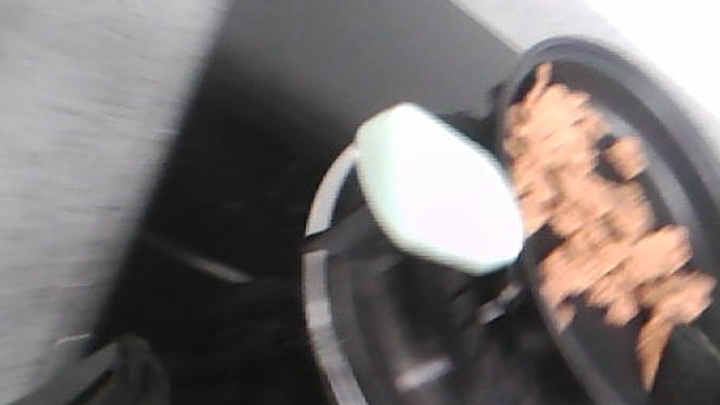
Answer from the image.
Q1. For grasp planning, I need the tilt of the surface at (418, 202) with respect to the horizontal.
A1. About 38 degrees.

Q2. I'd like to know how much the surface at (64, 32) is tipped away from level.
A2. About 0 degrees.

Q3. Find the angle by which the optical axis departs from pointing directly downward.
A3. About 45 degrees.

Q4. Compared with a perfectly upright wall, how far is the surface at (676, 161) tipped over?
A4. About 35 degrees.

